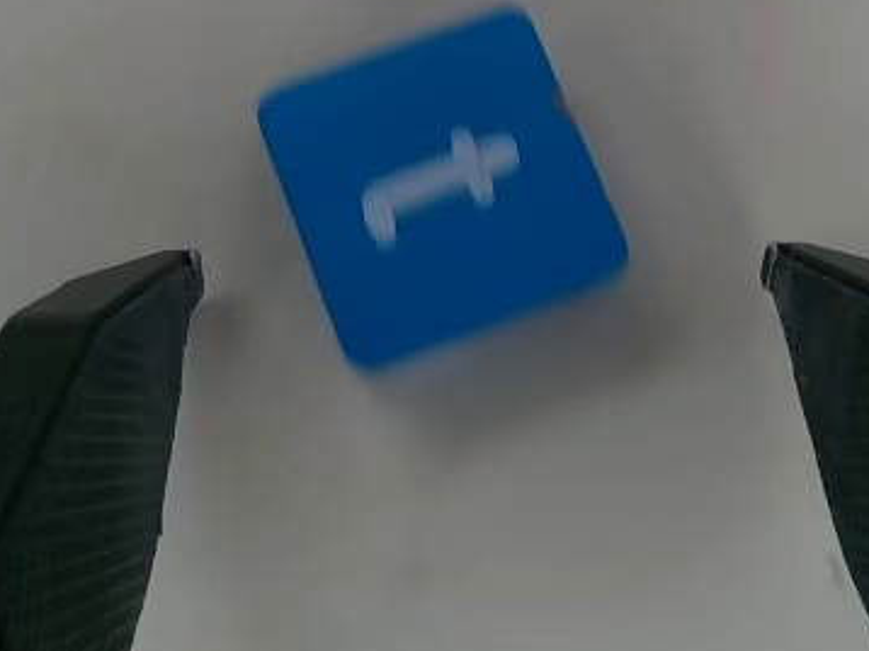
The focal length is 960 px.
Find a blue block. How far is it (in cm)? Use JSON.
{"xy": [440, 178], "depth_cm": 10.8}
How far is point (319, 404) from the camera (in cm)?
11.5
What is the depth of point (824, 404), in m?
0.09
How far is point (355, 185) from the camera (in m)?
0.11
